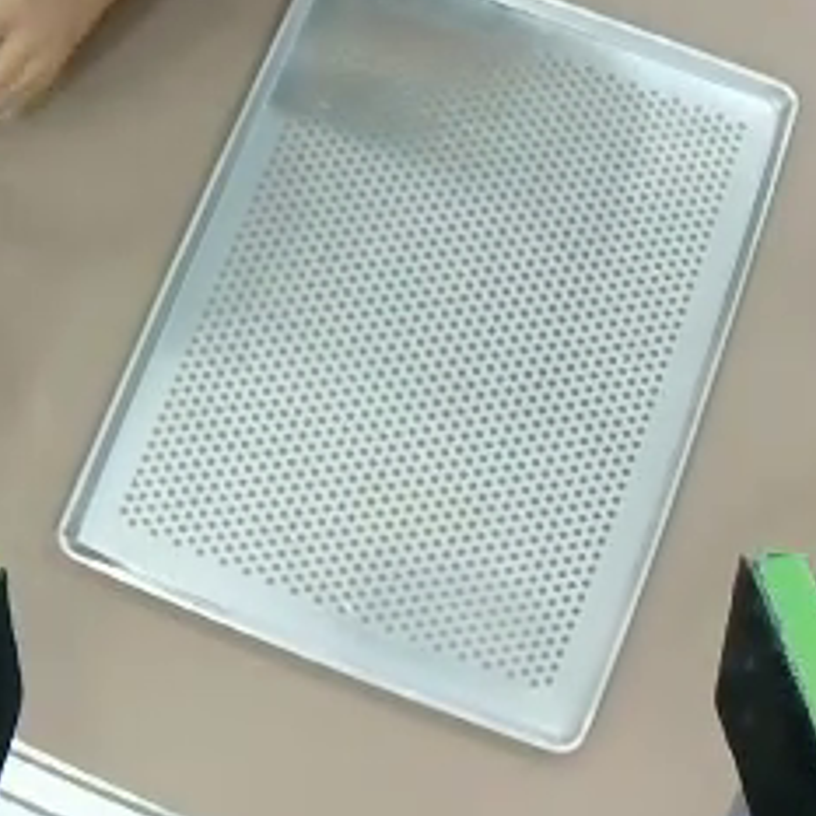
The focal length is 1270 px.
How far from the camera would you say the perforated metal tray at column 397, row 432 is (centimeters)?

That's 69.3 cm.

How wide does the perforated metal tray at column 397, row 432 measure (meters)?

Something like 0.306 m.

